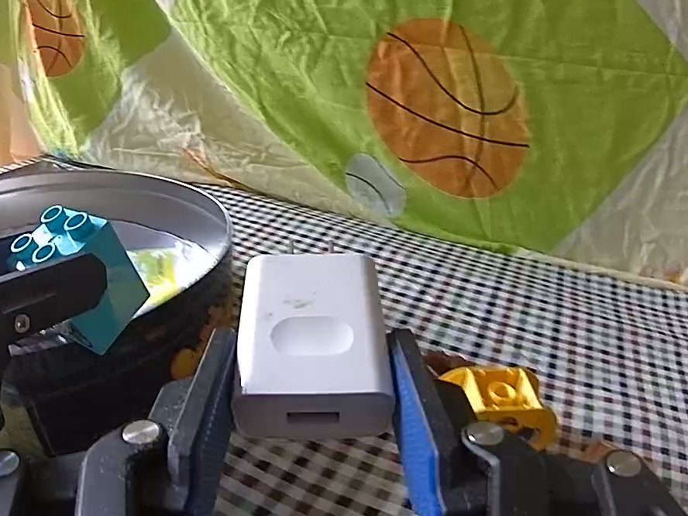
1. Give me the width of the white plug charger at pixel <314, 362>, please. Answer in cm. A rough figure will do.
Approx. 3 cm.
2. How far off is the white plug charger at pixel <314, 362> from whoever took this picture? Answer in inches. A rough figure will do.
Approx. 4 in.
